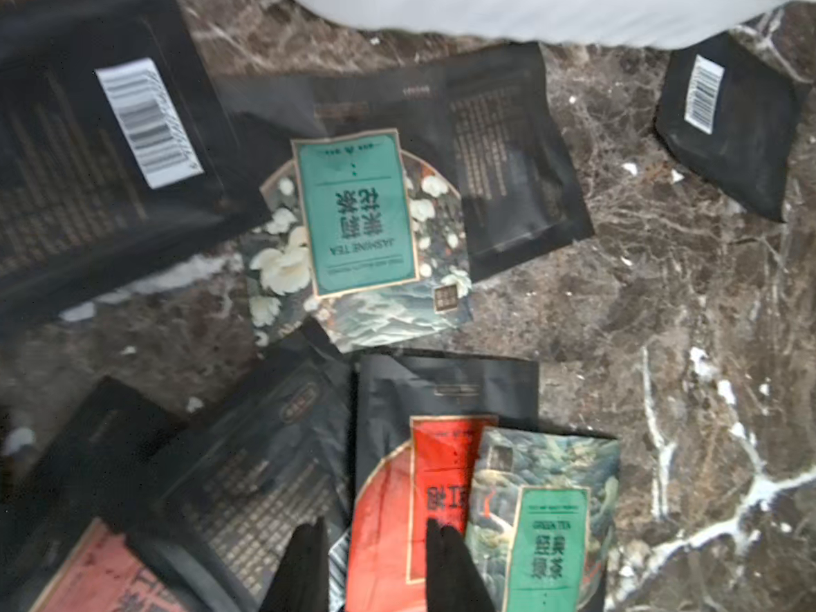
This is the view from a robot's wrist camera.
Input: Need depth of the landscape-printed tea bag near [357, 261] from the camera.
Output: roughly 15.7 centimeters
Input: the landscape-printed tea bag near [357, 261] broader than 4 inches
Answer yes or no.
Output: no
